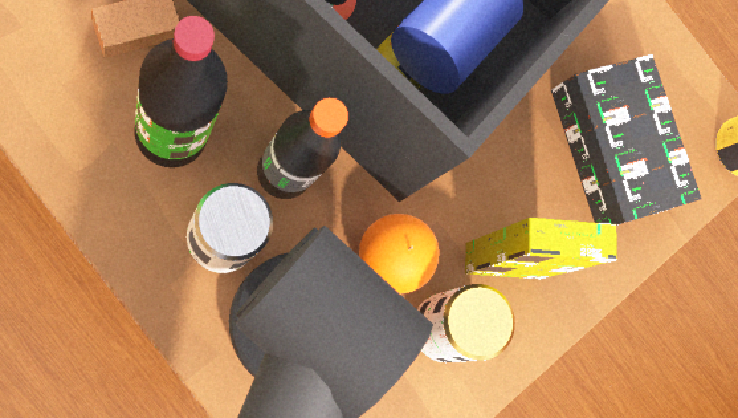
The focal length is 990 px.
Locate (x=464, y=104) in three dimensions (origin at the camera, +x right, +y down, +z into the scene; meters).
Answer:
(0.107, -0.117, 1.119)

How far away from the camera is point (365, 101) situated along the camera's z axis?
3.076ft

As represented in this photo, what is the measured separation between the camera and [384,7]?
43.89 inches

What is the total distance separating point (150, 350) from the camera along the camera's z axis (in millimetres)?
1704

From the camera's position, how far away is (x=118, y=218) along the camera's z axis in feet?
3.295

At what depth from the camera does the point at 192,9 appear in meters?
1.061

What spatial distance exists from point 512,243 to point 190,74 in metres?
0.358

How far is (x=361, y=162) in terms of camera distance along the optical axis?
1071 millimetres

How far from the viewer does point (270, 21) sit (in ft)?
3.109

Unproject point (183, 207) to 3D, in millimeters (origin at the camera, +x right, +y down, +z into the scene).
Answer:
(-192, -1, 1023)

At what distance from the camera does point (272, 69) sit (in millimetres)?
1043

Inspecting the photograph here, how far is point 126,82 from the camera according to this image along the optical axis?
3.380 ft

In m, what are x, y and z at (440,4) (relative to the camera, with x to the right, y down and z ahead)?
(0.069, -0.197, 0.964)
